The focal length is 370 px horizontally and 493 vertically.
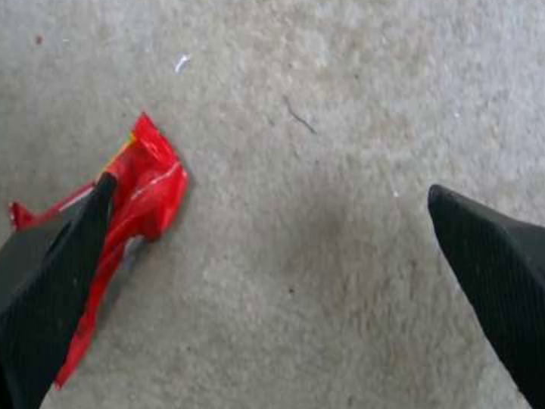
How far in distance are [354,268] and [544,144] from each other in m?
0.10

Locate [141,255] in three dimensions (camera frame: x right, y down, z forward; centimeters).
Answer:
(-5.3, 1.5, 14.4)

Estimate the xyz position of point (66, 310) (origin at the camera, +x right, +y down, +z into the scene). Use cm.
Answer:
(-5.3, 2.0, 9.0)

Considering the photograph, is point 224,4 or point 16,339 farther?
point 224,4

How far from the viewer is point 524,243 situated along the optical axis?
9.1 centimetres

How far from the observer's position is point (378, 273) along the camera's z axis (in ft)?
0.52

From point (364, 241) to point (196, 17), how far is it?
0.341ft

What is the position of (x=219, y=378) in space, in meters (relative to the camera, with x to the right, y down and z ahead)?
(-0.021, 0.051, 0.143)

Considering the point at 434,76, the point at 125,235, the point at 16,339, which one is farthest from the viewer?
the point at 434,76

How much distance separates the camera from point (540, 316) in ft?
0.27

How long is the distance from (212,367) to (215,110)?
0.261ft

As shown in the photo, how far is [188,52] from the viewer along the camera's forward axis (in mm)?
158

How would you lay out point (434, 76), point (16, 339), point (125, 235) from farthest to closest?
point (434, 76) > point (125, 235) > point (16, 339)

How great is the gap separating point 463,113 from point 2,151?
7.92 inches

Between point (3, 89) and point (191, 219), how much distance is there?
3.52 inches

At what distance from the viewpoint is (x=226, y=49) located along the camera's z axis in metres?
0.16

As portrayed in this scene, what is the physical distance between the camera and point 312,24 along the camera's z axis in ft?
0.56

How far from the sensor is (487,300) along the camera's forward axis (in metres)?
0.10

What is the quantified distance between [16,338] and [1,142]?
0.329 ft

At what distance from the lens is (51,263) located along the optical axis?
0.08 meters

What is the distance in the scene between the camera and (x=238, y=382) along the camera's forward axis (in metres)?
0.14

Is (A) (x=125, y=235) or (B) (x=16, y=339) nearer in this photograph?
(B) (x=16, y=339)
